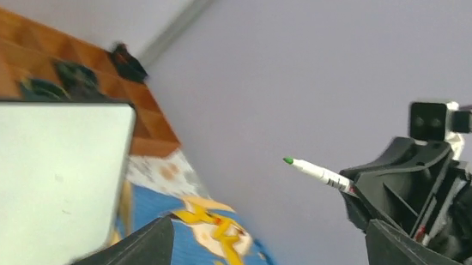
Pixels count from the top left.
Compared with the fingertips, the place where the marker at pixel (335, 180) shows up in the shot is higher.
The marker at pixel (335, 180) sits 12.4 centimetres from the gripper's fingertips.
